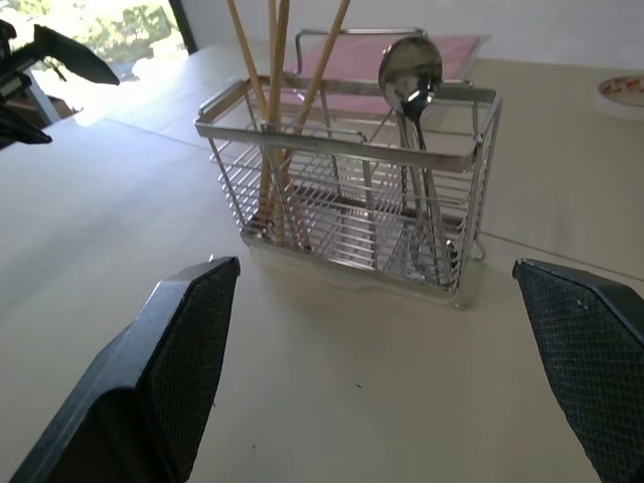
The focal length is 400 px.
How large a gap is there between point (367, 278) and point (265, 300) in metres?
0.09

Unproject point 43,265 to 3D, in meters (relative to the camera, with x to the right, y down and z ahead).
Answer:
(-0.293, 0.026, 0.421)

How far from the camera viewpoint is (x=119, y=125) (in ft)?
2.20

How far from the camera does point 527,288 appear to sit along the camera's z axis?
97 mm

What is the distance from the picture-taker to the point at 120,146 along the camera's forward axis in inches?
23.94

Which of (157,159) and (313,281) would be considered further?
(157,159)

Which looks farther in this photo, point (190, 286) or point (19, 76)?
point (19, 76)

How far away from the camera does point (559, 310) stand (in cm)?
8.2

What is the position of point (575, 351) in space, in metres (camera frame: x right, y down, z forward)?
(0.050, 0.022, 0.076)

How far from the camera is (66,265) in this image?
41.5cm

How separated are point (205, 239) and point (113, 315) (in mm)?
111

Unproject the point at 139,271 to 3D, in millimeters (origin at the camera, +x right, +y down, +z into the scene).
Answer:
(-176, 30, 392)

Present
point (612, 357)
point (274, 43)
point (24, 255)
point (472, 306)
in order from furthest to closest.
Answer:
point (24, 255) > point (472, 306) > point (274, 43) > point (612, 357)

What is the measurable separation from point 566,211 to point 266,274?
0.28 m

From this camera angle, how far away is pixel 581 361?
0.07 metres

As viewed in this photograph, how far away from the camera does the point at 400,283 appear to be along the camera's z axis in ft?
1.06

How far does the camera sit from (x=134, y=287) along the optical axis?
0.38 metres

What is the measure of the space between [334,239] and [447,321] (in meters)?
0.13

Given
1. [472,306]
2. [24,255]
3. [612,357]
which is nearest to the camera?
[612,357]

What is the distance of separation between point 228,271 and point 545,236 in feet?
1.08

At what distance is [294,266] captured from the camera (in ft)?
1.19

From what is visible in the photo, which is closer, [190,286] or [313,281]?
[190,286]
